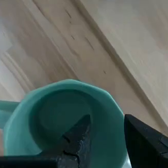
Operator: how much the gripper must go left-right, up-down and front-back for touching the teal mug seen at (54, 123), in centimeters?
Robot: 5.0 left, 3.2 down, 5.2 forward
